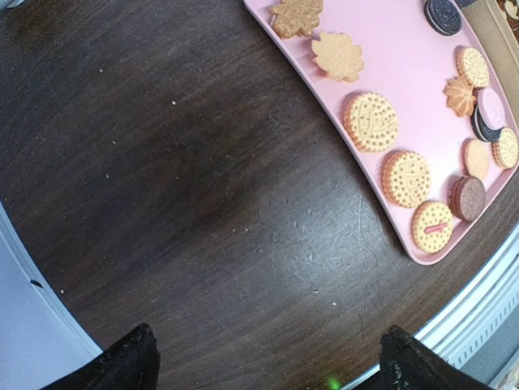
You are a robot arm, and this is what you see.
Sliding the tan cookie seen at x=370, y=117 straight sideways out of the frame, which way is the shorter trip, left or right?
right
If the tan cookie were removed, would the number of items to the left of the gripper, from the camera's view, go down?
no
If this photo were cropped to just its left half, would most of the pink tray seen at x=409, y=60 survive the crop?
no
